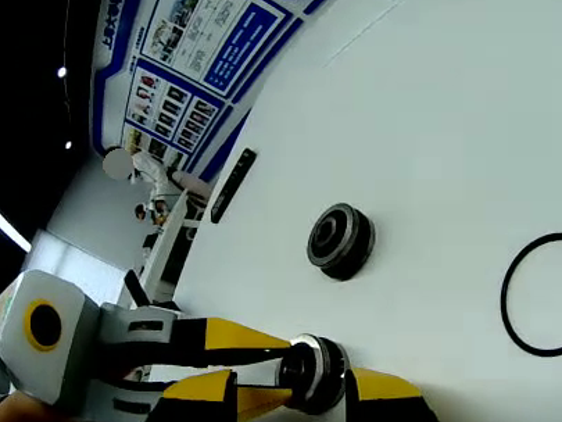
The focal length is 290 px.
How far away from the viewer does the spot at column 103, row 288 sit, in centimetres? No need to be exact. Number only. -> 343
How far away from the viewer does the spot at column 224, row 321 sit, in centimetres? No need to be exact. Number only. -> 15
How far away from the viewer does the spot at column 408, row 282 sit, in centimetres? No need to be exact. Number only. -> 13
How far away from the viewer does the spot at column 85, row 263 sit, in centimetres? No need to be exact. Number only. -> 343
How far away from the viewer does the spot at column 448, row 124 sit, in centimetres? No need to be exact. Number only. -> 15
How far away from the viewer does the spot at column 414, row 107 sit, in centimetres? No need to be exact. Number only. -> 19
